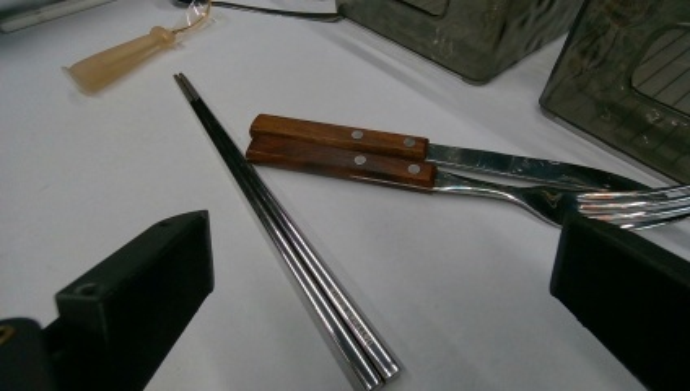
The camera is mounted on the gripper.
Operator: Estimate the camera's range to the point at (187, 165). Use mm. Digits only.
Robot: 195
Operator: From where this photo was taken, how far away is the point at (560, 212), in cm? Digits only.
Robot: 15.5
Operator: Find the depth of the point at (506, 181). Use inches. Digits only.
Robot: 6.7
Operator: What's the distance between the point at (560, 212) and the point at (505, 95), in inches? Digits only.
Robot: 3.5
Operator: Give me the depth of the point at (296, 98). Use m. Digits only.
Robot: 0.225
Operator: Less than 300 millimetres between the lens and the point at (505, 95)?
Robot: Yes
